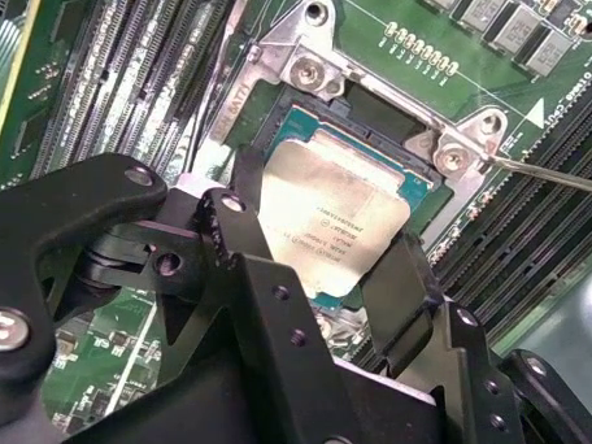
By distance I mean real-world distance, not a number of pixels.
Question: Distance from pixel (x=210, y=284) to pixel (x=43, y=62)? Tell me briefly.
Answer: The distance is about 6.5 centimetres.

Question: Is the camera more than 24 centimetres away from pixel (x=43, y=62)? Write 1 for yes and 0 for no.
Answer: 0

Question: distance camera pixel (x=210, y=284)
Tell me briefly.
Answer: Its depth is about 9.7 centimetres.

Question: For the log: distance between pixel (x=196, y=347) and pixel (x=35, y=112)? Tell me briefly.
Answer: Somewhere around 7.5 centimetres.

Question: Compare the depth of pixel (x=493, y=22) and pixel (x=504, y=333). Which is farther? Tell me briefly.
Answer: Pixel (x=504, y=333) is farther.

